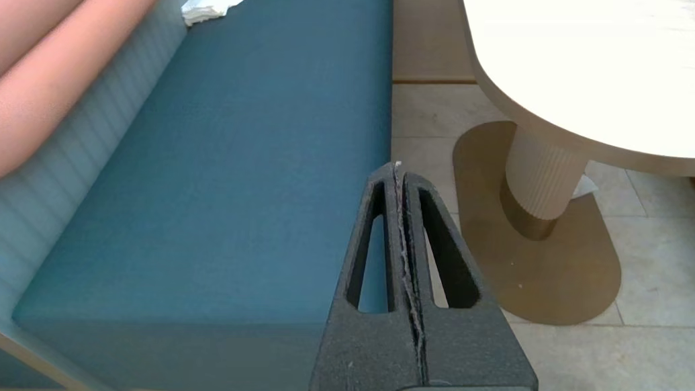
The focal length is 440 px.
Measured from the camera, the teal seat cushion at column 227, row 172 sits behind the spot at column 45, row 59 by 14 cm.
Measured from the camera, the spot at column 25, row 269 sits behind the spot at column 584, row 31 by 12 cm.
Measured from the camera, the spot at column 467, row 107 sits behind the spot at column 205, row 287 by 99 cm.
The image puts the spot at column 234, row 39 at a depth of 101 cm.
The range from the camera to the spot at column 225, row 355 is 61 cm.
